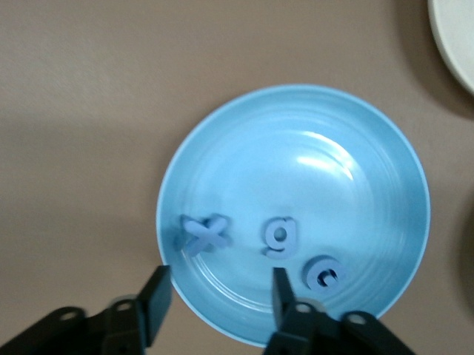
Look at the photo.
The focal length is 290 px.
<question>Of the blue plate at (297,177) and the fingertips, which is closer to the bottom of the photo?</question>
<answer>the fingertips</answer>
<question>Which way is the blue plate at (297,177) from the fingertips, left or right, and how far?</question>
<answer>right 5.5 centimeters</answer>
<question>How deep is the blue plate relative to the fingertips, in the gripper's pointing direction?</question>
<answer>around 6.3 centimeters</answer>
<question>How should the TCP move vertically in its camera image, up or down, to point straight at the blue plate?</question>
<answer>up</answer>
